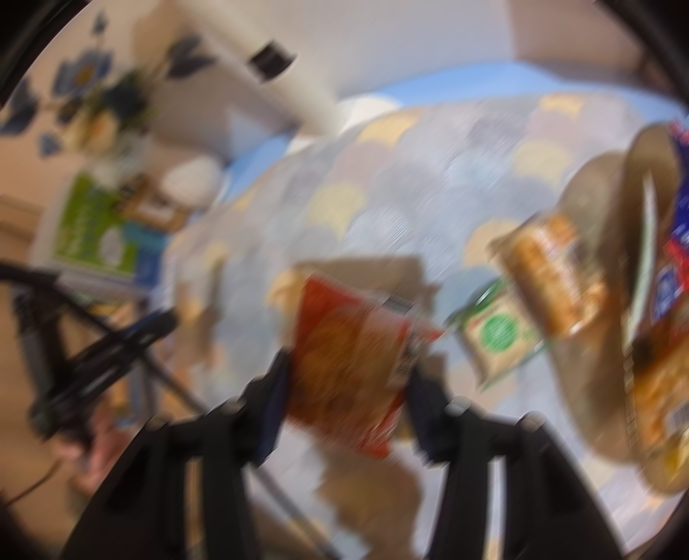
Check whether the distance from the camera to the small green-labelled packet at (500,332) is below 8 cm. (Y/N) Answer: N
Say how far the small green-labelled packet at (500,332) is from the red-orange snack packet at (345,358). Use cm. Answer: 11.0 cm
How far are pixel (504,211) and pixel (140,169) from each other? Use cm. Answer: 42.6 cm
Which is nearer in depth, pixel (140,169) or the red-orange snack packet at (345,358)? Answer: the red-orange snack packet at (345,358)
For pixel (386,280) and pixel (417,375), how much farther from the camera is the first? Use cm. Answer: 11.4 cm
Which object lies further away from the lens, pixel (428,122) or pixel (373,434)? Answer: pixel (428,122)
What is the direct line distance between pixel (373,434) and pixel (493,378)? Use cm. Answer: 11.2 cm
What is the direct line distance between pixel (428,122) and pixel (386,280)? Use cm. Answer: 15.0 cm
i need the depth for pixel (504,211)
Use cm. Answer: 17.0 cm
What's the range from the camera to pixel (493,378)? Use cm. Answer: 15.7 cm
